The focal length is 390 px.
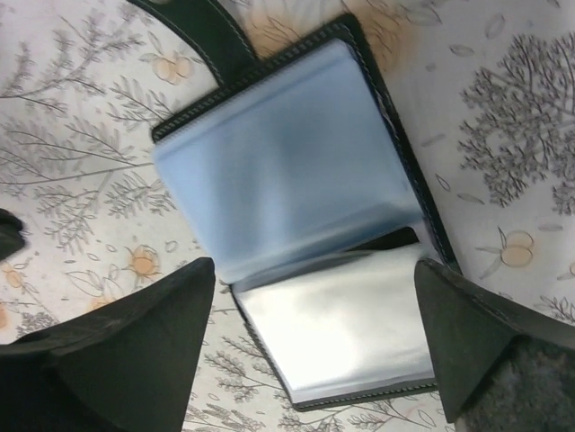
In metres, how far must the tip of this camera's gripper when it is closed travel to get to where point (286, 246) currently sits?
0.02

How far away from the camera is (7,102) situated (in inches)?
8.29

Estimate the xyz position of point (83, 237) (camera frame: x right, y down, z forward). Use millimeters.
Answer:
(-112, 12, 222)

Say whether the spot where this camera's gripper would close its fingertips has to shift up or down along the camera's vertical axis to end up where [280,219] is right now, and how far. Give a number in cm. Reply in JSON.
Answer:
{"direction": "up", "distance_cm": 1.9}

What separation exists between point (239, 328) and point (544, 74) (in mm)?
173

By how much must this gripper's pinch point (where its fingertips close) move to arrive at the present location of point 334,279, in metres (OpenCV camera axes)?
(0.010, 0.007, 0.017)

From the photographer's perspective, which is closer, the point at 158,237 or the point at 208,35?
the point at 208,35

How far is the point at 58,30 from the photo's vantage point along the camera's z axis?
7.34 inches

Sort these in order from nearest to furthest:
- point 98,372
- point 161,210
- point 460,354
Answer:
point 98,372 → point 460,354 → point 161,210

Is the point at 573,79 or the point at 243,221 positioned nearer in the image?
the point at 573,79

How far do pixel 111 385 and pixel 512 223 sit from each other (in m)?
0.14

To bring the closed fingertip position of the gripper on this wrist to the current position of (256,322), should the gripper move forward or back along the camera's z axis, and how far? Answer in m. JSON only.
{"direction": "forward", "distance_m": 0.034}

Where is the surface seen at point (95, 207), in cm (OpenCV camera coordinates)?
(-10.1, -0.4, 21.2)

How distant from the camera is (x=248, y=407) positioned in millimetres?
219

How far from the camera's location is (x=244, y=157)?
0.16 metres

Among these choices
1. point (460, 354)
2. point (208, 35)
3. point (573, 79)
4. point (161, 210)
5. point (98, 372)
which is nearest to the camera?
point (98, 372)

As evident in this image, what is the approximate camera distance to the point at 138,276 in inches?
8.53

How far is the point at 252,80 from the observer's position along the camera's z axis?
0.15 m

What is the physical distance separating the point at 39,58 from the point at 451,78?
189mm

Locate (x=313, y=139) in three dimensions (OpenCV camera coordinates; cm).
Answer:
(1.0, -2.9, 14.8)

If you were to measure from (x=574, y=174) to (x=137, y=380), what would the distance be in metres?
0.15

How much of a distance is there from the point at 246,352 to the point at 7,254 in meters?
0.12

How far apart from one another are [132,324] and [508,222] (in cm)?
13.2

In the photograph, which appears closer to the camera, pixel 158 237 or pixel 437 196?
pixel 437 196

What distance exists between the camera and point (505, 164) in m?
0.14

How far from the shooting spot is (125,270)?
21.9 cm

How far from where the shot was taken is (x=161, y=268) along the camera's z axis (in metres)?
0.21
